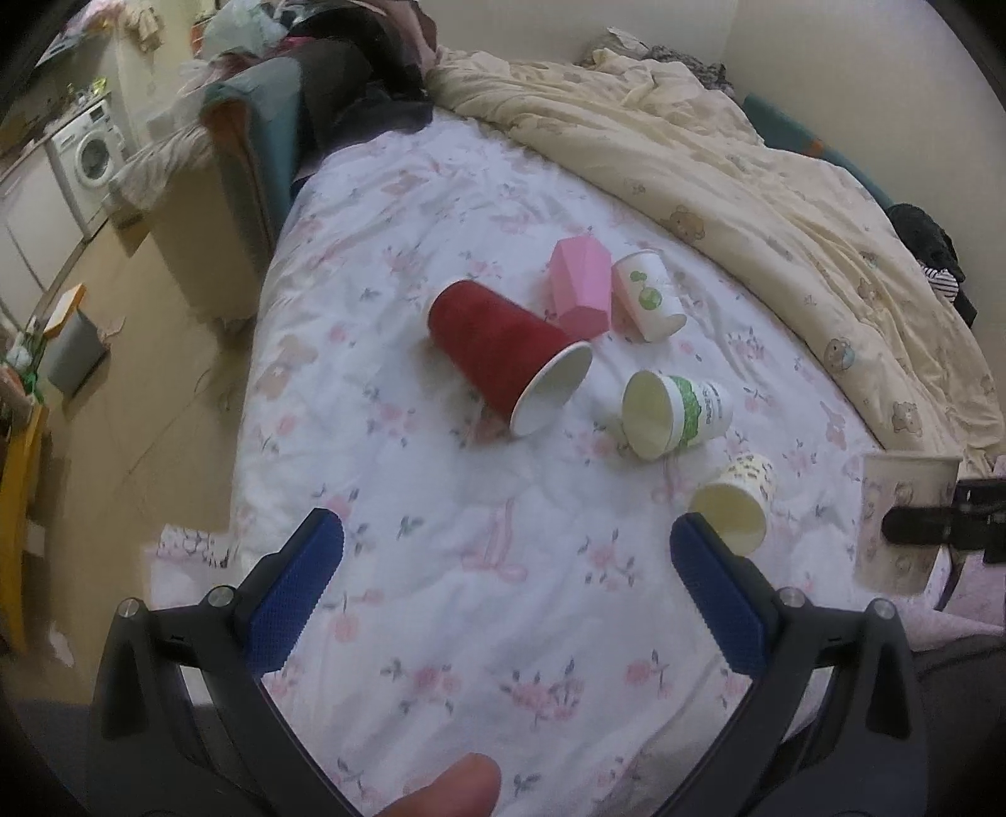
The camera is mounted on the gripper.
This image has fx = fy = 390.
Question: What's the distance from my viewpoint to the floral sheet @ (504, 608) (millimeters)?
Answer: 235

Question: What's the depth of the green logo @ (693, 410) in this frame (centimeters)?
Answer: 27.9

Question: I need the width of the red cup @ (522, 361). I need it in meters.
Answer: 0.071

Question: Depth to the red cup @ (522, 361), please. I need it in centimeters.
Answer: 25.8

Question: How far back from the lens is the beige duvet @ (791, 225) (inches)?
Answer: 19.9

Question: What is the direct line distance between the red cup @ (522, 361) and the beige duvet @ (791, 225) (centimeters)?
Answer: 63.6

